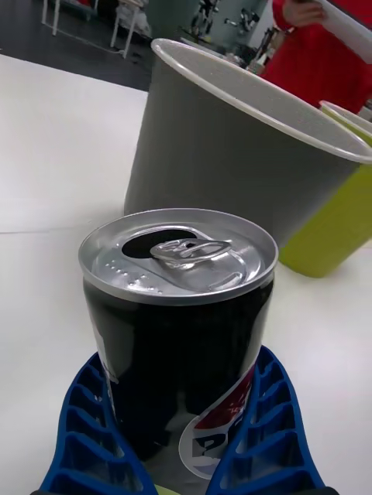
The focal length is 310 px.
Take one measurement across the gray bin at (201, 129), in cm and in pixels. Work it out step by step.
Physical span: about 17.0 cm
Opposite edges: (142, 126), (355, 170)
Apparent span = sqrt((355 - 142)^2 + (170 - 126)^2) = 217 px
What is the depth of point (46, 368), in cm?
24.9
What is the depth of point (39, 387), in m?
0.24
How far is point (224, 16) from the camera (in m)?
4.92
